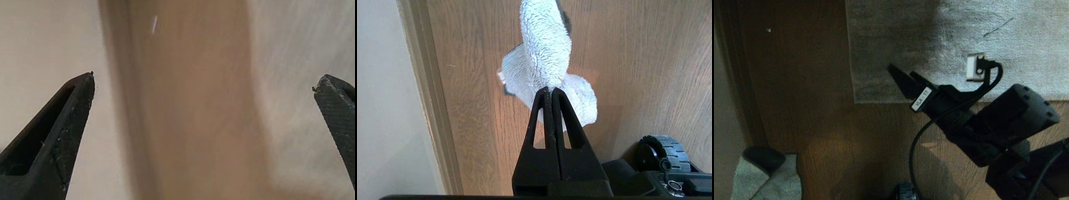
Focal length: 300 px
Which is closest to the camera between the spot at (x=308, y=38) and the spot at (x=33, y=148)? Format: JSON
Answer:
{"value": "spot at (x=33, y=148)"}
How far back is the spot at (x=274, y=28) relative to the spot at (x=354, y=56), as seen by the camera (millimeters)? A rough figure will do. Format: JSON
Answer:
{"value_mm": 79}
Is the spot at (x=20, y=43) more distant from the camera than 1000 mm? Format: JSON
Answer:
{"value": false}
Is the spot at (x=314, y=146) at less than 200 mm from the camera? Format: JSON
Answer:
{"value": false}
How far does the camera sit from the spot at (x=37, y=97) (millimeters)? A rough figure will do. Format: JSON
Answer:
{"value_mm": 642}
